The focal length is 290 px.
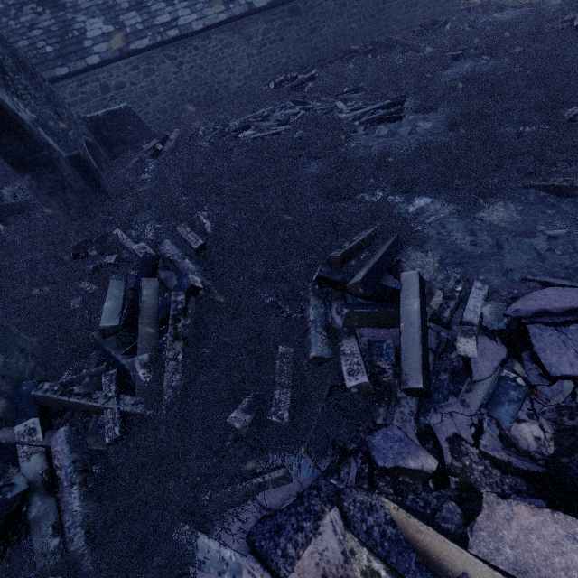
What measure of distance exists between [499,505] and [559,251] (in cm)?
300

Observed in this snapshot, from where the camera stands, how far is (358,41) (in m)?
12.7

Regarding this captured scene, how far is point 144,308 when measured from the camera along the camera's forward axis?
3.53 meters

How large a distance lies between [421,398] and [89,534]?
279 cm

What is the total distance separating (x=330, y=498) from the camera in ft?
6.99

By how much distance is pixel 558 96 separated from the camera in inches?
198

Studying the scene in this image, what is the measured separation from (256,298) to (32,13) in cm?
1486

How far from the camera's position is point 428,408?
7.99 feet

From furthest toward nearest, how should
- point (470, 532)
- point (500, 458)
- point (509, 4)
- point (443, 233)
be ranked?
1. point (509, 4)
2. point (443, 233)
3. point (500, 458)
4. point (470, 532)

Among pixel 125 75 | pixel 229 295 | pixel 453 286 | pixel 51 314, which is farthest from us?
pixel 125 75

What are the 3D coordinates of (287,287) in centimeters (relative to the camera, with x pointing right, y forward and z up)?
(-2, 363, 2)

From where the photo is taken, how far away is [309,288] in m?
3.58

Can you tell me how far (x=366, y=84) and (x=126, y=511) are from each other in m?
11.7

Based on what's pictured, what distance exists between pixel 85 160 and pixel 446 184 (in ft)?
25.7

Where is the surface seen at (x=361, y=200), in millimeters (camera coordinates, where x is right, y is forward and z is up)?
(1118, 4445, 1368)

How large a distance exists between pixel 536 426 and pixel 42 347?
5.32 m

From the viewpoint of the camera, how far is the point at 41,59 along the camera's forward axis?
10188mm

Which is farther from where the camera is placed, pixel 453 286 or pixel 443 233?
pixel 443 233

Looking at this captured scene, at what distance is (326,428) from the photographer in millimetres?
2354

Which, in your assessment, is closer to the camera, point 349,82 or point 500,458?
point 500,458

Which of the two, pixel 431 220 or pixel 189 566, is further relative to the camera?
pixel 431 220

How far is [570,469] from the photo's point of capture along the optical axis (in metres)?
1.85

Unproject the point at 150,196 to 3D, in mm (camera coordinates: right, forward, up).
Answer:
(-3348, 6980, 2236)
